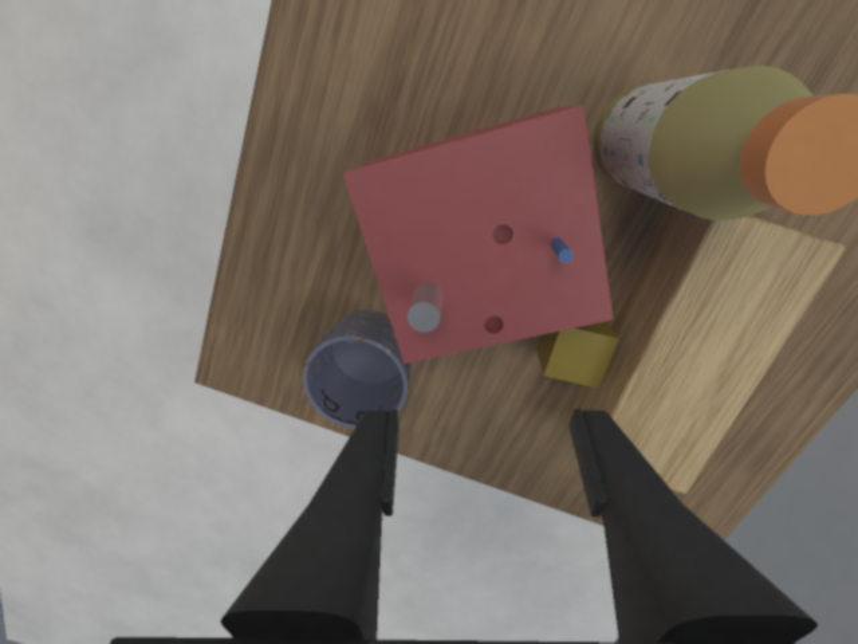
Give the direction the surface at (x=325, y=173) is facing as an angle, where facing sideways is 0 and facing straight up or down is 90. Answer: 90 deg
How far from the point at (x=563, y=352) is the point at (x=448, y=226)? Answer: 11 cm
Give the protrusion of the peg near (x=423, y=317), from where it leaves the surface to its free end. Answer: 3 cm
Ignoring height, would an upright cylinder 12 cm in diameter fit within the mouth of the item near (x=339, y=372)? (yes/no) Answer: No
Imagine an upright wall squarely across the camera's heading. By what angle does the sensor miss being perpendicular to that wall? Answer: 23 deg
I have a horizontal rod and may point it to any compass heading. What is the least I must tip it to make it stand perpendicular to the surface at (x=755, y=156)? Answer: 0 deg
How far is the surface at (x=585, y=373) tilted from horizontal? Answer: 0 deg
